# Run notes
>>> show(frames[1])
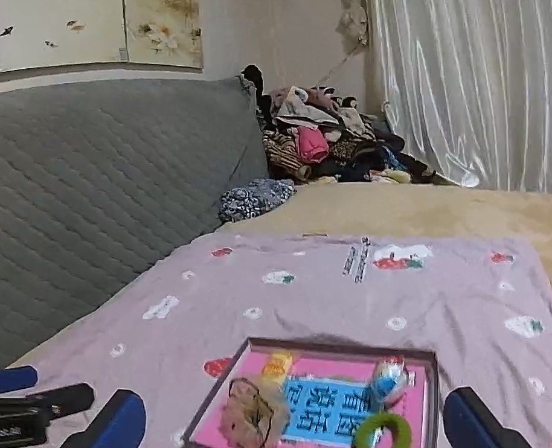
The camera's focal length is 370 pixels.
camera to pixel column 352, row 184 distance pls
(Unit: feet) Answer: 5.7
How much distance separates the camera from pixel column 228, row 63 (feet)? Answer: 6.9
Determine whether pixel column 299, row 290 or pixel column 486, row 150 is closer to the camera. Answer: pixel column 299, row 290
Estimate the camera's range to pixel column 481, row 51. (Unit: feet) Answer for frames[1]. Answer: 6.8
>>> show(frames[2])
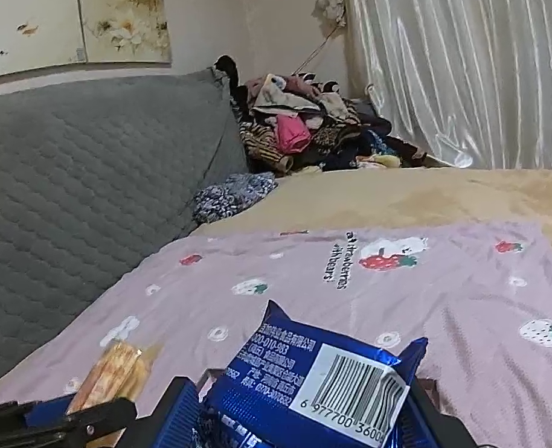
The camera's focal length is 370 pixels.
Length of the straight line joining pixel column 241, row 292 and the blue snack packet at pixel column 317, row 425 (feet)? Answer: 2.1
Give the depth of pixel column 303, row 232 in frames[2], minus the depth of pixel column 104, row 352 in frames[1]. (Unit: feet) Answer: 1.0
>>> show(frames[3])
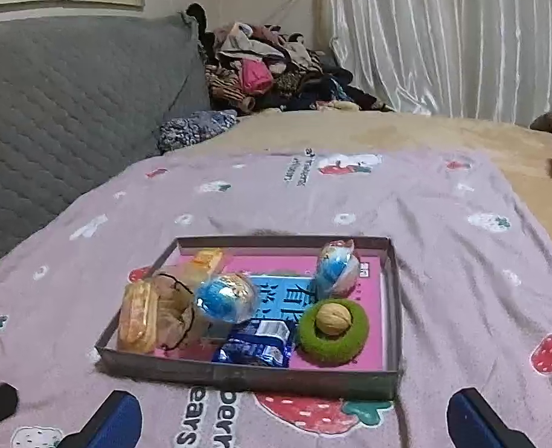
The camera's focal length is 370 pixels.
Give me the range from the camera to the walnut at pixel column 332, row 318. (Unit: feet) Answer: 1.1
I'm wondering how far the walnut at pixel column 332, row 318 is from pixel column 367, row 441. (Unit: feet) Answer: 0.4
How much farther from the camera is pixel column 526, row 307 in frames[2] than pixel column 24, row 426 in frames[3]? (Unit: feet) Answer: 0.7
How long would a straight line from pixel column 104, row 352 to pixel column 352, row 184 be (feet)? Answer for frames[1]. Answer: 4.5
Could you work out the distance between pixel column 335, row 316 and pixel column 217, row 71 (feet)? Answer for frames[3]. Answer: 5.8
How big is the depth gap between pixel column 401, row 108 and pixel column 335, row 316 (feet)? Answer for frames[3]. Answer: 6.2
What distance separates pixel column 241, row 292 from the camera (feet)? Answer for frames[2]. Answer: 2.3
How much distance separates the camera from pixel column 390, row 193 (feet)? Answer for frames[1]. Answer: 5.0
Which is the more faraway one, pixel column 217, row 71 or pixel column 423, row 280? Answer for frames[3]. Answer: pixel column 217, row 71
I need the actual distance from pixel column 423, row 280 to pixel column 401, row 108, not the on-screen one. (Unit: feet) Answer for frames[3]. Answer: 6.9
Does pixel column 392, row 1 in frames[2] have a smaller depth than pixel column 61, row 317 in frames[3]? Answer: No
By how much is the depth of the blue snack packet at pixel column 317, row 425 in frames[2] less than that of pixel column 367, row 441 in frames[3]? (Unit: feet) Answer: 0.5
